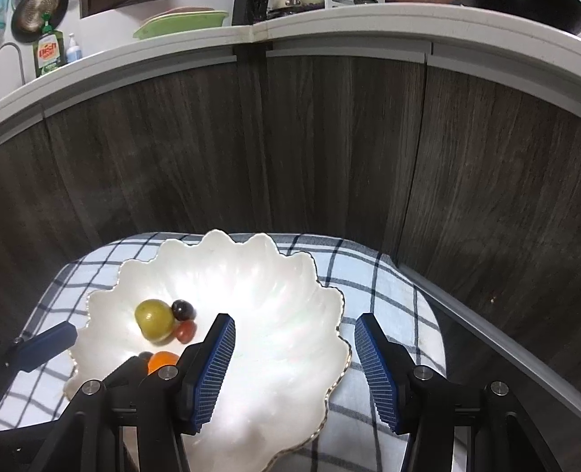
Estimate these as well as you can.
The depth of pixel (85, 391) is 6 centimetres.
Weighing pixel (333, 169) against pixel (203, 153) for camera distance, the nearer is pixel (333, 169).
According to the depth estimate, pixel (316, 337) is 25 centimetres from the camera.
